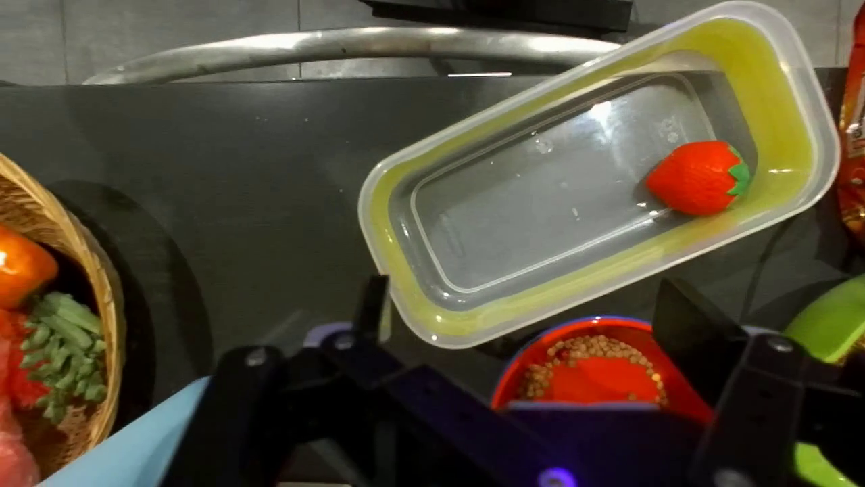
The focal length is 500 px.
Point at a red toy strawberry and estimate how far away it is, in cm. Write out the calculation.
Location: (699, 177)
Edge pixels: (674, 150), (727, 208)
Size in pixels = √((727 − 674)² + (208 − 150)²) = 79 px
Actual size ≈ 4.3 cm
Depth = focal length × actual size ÷ size in pixels = 500 × 4.3 ÷ 79 = 27.2 cm
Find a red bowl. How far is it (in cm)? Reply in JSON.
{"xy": [587, 385], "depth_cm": 32.6}
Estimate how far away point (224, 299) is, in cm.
34.8
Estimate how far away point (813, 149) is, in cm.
25.1
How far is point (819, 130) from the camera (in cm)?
24.7
